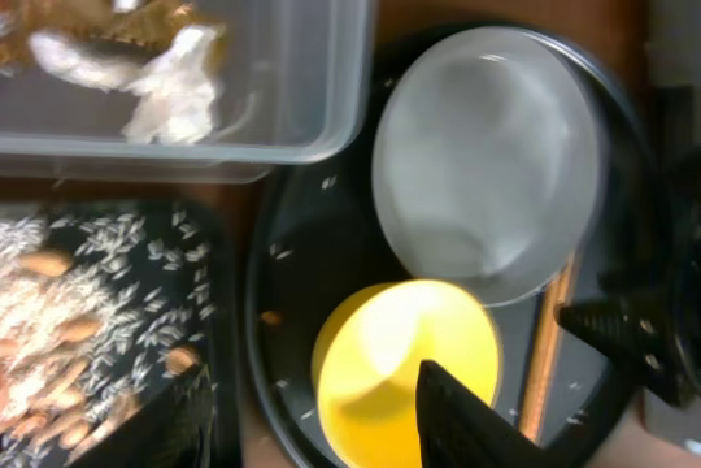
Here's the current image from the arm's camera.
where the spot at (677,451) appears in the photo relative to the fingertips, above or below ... below
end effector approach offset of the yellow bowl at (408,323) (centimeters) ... 16.4
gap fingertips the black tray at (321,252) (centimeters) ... 17.7
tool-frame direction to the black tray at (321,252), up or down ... down
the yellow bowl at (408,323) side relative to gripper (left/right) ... right
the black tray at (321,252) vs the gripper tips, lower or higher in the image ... higher
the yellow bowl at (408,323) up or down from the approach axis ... down
